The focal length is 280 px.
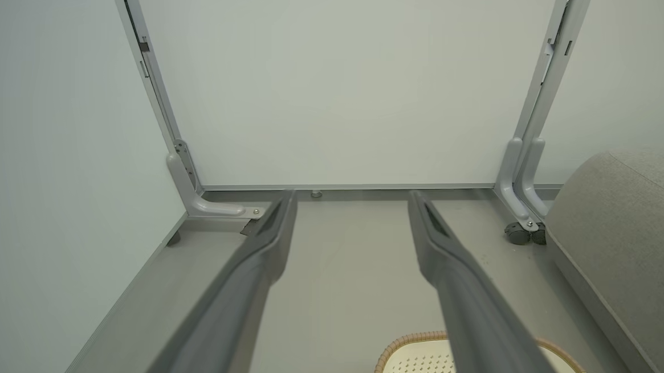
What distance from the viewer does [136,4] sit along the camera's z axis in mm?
614

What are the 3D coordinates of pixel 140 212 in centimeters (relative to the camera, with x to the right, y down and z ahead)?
(-41.9, 5.7, 61.6)

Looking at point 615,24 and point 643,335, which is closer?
point 643,335

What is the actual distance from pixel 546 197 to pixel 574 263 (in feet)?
1.187

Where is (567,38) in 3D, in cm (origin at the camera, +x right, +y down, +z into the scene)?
(58.2, -36.7, 63.2)

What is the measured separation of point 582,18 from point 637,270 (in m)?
0.583

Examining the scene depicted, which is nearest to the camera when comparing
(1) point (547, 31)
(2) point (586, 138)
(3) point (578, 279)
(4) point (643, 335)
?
(4) point (643, 335)

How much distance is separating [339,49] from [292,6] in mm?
139

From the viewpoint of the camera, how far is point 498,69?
67.8cm

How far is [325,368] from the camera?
1.721 feet

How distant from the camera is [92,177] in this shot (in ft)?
1.625

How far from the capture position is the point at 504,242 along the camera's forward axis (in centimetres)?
75.5

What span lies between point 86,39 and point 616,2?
3.634ft

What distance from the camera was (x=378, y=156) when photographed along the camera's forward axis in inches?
32.45

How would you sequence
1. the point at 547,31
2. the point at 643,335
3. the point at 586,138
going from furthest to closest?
the point at 586,138 → the point at 547,31 → the point at 643,335

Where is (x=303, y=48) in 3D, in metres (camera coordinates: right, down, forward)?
(-0.068, -0.333, 0.666)

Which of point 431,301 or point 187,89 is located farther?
point 187,89

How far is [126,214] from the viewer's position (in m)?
0.576

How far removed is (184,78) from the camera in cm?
71.2

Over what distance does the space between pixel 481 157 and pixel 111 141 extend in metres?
0.917

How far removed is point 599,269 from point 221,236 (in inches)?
35.19

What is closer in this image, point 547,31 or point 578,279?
point 578,279

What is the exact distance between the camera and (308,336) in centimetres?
57.8
